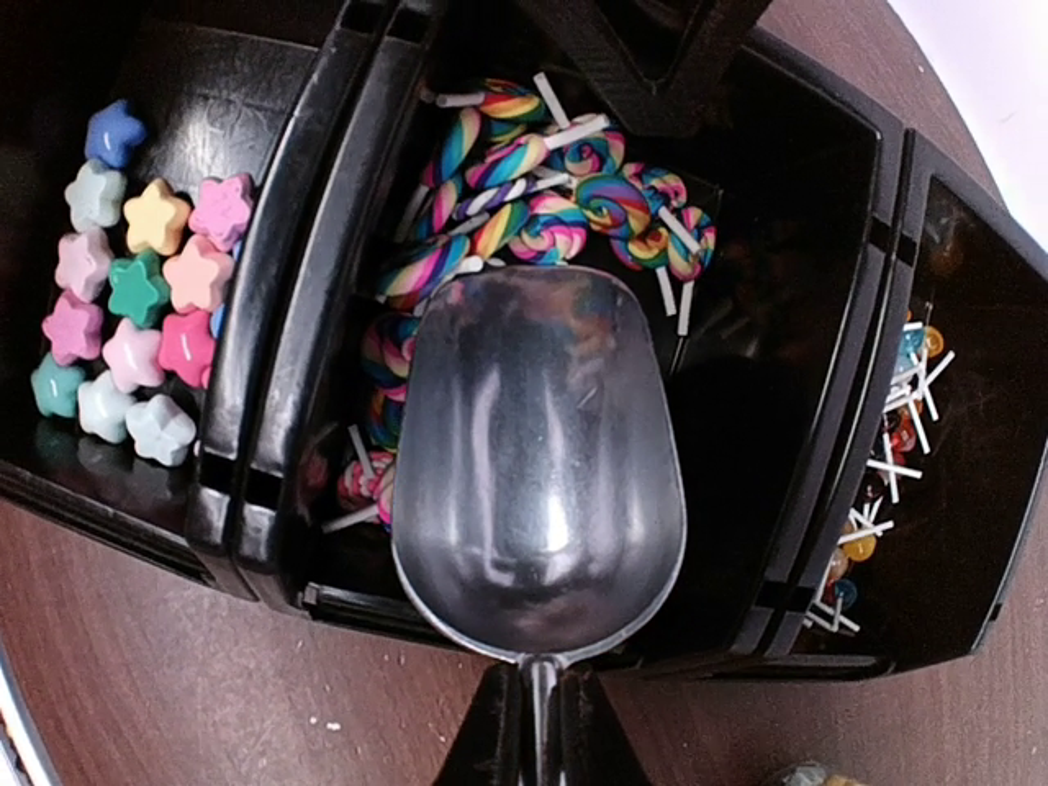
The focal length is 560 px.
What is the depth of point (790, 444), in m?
0.119
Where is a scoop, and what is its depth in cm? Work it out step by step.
Pixel: (541, 500)
Edges: (393, 525), (685, 525)
Size in pixels = 685 - 393 = 292 px
True size ≈ 5.7 cm
Depth = focal length · true size / size in pixels = 560 · 5.7 / 292 = 10.9 cm
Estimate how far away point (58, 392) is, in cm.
13.4
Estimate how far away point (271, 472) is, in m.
0.090
